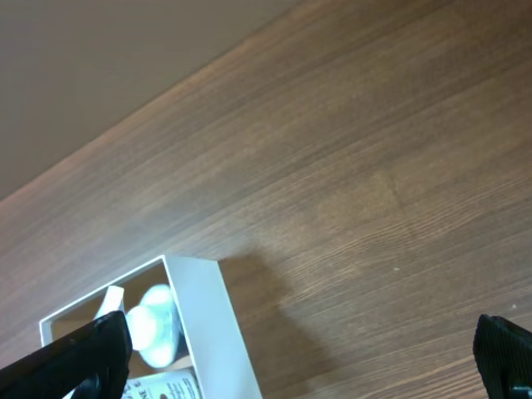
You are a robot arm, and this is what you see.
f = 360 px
If we only count the gripper's forward direction, how far is the box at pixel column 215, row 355 from the fingertips? Answer in mm. Leave out the unit.
=> 198
Say whether the box is left of the gripper. (yes/no)
=> yes
To point directly at the box, which way does the arm need to shift in the wrist camera view, upward or downward?
=> down
